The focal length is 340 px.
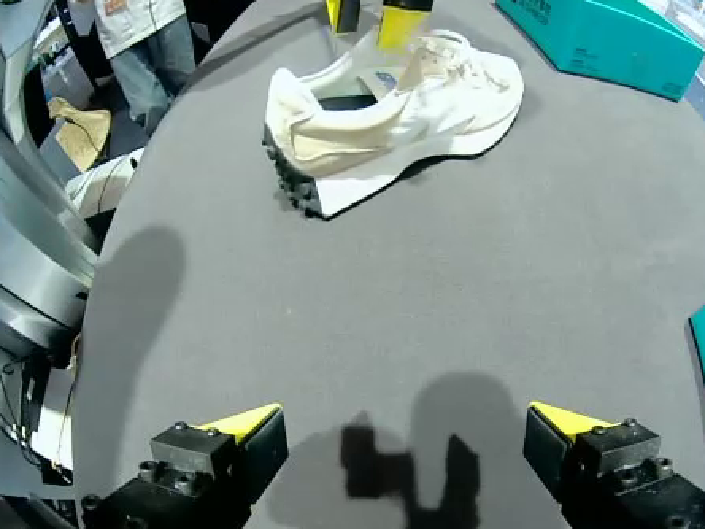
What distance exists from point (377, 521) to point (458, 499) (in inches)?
2.17

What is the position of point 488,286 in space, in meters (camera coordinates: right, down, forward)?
(0.102, 0.016, 0.239)

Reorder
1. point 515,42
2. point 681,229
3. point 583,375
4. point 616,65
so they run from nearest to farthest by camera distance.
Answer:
point 583,375
point 681,229
point 616,65
point 515,42

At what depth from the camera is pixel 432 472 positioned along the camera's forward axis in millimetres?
182

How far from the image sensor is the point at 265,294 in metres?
0.262

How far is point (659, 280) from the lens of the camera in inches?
8.43

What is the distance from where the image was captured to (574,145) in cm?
30.5

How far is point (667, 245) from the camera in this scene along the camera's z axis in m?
0.229

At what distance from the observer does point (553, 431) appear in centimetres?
7.6

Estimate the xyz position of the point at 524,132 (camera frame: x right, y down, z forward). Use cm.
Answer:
(18.5, -15.2, 32.0)

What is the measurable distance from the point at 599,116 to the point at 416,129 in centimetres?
29.5

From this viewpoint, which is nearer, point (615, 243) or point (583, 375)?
point (583, 375)

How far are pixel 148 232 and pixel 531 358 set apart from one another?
0.382 m

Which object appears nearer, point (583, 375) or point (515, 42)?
point (583, 375)

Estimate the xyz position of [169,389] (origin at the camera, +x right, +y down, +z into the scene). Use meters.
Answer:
(-0.154, 0.097, 0.233)

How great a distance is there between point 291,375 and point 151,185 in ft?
0.999

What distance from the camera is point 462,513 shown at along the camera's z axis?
0.537 feet

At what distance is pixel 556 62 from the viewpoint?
389 mm

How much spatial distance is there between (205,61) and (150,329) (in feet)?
1.772

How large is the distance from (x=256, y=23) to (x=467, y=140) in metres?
0.639

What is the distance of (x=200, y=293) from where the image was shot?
0.893ft

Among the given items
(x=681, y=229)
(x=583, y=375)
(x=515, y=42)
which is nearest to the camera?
(x=583, y=375)

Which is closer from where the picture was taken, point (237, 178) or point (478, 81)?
point (478, 81)
